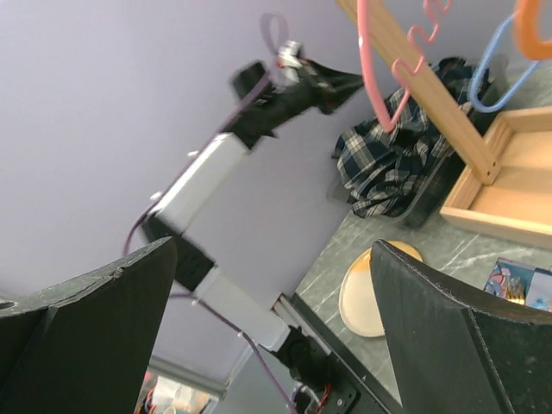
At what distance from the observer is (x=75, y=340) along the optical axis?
7.9 cm

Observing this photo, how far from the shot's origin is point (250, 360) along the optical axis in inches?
35.00

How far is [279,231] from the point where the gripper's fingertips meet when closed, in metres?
0.761

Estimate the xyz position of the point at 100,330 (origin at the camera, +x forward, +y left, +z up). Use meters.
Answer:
(0.090, 0.049, -0.033)

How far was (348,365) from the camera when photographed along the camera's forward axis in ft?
2.147

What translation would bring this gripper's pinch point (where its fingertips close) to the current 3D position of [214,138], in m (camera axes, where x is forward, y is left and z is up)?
(0.423, 0.110, 0.132)

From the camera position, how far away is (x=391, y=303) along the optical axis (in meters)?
0.120

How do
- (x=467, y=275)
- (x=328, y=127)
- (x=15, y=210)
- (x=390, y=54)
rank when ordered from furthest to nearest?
1. (x=328, y=127)
2. (x=15, y=210)
3. (x=467, y=275)
4. (x=390, y=54)

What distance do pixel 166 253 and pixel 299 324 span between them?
2.449ft

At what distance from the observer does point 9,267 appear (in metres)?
0.697

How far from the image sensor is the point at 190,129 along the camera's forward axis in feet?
2.567

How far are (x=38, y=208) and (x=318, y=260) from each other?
0.662m

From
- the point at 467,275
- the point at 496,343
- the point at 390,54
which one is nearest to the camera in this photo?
the point at 496,343

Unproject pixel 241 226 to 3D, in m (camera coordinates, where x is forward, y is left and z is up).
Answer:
(0.870, 0.104, -0.054)

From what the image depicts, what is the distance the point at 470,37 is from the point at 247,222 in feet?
2.185

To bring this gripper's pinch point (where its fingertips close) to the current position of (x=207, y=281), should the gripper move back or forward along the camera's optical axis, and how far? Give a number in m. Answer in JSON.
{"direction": "forward", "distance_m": 0.383}

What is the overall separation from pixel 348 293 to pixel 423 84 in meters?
0.453

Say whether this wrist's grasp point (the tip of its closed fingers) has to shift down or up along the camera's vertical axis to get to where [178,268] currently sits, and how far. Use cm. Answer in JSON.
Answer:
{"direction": "down", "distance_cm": 7.6}

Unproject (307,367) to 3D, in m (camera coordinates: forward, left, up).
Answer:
(0.629, -0.046, -0.303)

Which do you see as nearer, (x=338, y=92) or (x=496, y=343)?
(x=496, y=343)

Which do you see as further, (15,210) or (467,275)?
(15,210)

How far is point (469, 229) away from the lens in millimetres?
613

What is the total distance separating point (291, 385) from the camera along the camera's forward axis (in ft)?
2.386

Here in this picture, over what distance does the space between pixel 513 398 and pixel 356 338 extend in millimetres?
667

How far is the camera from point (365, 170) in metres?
0.796

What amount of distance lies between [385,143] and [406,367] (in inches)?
29.35

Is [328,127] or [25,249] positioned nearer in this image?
[25,249]
